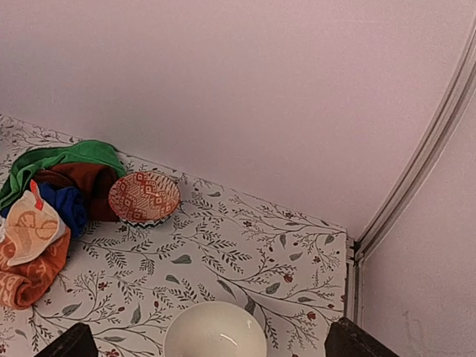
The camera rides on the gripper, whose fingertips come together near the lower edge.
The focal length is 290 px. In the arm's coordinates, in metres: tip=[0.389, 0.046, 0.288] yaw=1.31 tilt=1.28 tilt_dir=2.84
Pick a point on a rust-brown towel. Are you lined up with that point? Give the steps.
Rust-brown towel: at (94, 178)
Where the gripper would land, going straight down: below the picture
Gap right in the picture ≈ -0.166 m
Gap up in the picture ≈ 0.331 m
Picture right, in the arm's axes = (cos(yaw), sin(yaw)) = (cos(1.31), sin(1.31)) = (0.258, 0.966)
Picture up, in the arm's axes = (-sin(yaw), cos(yaw)) = (-0.966, 0.258)
Move = gap right × picture right + gap up × picture up = -0.166 × (0.258, 0.966) + 0.331 × (-0.966, 0.258) = (-0.363, -0.075) m
New position = tip + move = (0.389, 0.046) + (-0.363, -0.075) = (0.026, -0.029) m
Length of the move = √((-0.363)² + (-0.075)²) = 0.371 m
Lined up (within 0.02 m)? 0.371 ≥ 0.02, so no
